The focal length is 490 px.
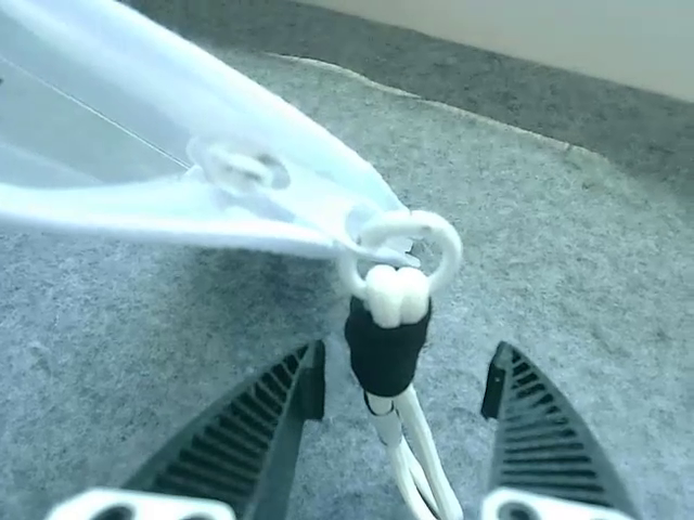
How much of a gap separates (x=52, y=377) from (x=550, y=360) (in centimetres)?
23.2

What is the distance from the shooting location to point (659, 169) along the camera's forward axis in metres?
0.301

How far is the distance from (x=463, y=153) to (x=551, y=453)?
26.1cm

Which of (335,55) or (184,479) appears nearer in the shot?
(184,479)

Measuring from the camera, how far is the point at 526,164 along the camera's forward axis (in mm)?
313

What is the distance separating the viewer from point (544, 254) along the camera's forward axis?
0.263m

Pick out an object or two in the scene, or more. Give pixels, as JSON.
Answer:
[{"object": "zipper pull cord", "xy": [387, 341]}]

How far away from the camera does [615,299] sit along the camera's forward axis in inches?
9.48

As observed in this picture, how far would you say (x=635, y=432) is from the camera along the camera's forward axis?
0.658 ft

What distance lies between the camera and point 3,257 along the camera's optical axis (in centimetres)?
28.4

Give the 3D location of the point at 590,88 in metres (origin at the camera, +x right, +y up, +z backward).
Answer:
(0.171, 0.128, -0.365)

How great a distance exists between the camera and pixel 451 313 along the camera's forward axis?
24.2 cm

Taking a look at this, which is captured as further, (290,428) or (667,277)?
(667,277)

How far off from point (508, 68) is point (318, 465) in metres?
0.332

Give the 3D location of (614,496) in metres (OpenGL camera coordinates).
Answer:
(0.040, -0.037, -0.077)

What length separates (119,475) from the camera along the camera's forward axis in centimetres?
20.1

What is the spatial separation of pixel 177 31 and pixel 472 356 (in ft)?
1.391

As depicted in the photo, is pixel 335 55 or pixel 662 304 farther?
pixel 335 55
